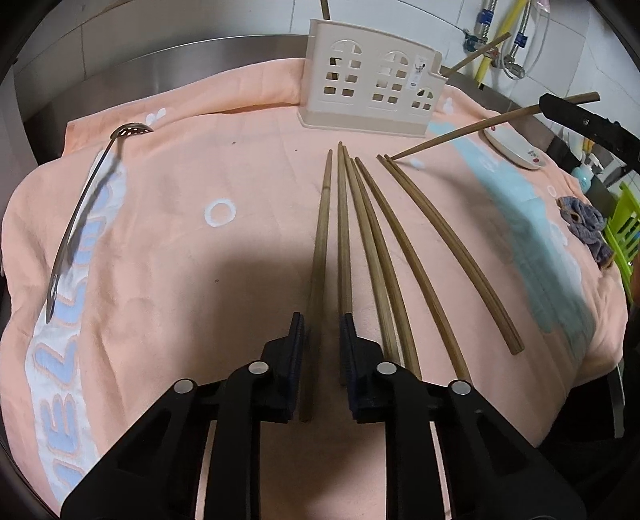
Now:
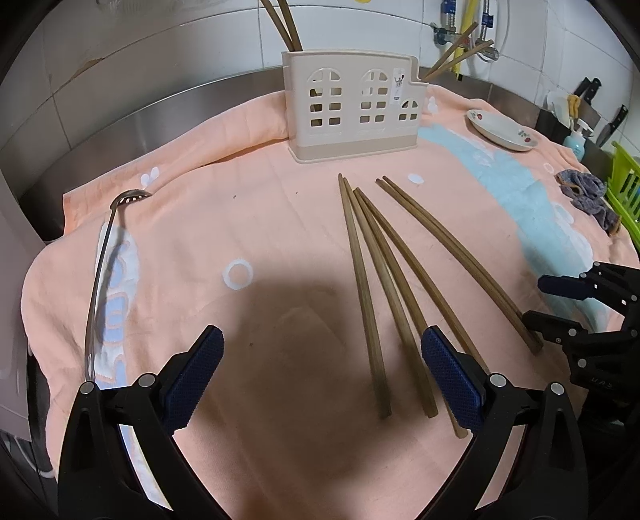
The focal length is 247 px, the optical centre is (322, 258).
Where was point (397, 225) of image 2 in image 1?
[390, 198]
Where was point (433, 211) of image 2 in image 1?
[429, 194]
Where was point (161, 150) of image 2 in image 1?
[172, 92]
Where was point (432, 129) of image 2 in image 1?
[442, 125]
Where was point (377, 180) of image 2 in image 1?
[378, 156]
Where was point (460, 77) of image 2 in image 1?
[482, 86]
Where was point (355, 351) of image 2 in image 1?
[324, 307]
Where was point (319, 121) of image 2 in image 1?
[332, 89]
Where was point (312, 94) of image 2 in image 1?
[331, 62]
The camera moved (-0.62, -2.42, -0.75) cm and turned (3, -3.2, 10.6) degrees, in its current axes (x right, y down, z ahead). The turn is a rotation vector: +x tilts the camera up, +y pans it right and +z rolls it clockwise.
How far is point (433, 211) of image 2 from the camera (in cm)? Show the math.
Same point in image 1: (429, 194)
Lens distortion: too large to triangulate
Depth by eye ≈ 23.5 cm
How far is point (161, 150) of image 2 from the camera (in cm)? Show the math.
Same point in image 1: (172, 92)
Lens distortion: too large to triangulate
Depth by eye ≈ 26.8 cm
